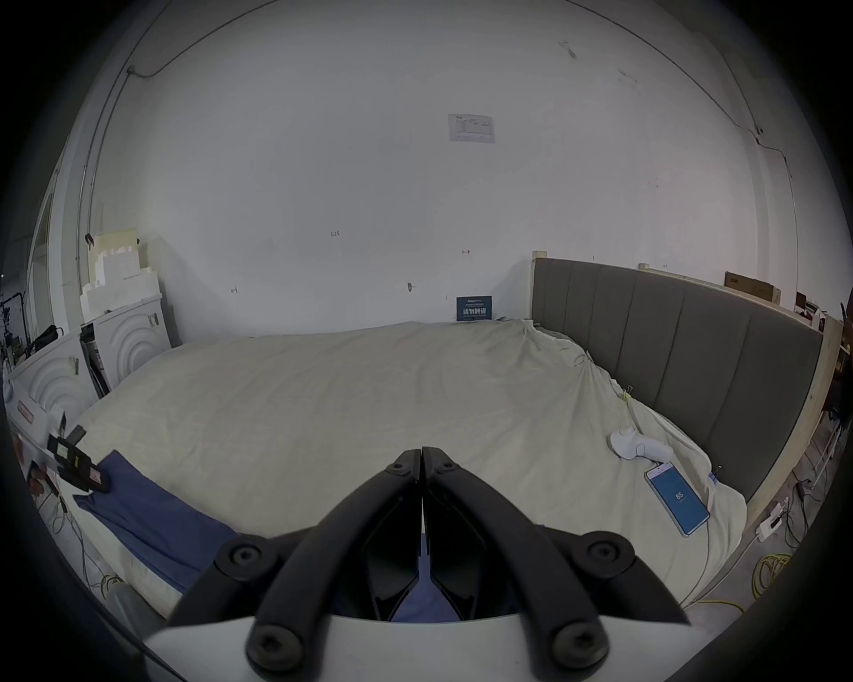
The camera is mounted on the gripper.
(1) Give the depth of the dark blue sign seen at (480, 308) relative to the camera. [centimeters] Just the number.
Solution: 122.3
